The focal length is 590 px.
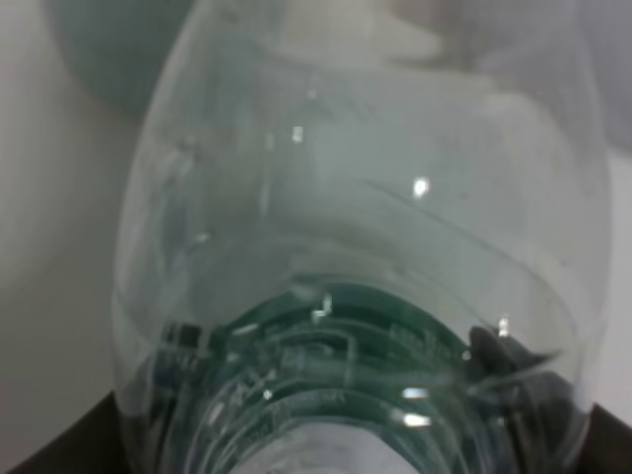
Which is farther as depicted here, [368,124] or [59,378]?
[368,124]

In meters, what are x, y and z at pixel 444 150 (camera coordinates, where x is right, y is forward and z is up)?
(0.056, 0.253, 0.038)

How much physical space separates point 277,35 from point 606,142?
15.4 centimetres

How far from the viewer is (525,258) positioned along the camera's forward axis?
0.252 metres

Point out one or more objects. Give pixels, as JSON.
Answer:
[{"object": "bottle", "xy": [355, 246]}]

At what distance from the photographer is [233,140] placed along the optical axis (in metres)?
0.241

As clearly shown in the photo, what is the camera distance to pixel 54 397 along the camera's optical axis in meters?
0.169

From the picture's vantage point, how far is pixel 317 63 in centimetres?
24.8

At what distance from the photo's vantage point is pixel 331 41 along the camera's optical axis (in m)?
0.247

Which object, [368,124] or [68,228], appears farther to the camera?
[368,124]

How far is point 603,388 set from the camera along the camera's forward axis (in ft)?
0.748

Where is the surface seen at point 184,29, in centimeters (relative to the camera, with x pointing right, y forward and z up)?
(-4.9, 22.6, 8.0)

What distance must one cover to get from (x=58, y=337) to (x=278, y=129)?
0.118m

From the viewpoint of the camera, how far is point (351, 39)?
0.814 ft

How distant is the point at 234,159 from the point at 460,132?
3.79 inches

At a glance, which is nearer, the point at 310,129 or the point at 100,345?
the point at 100,345

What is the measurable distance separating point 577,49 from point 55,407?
0.247m

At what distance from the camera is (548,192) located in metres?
0.257
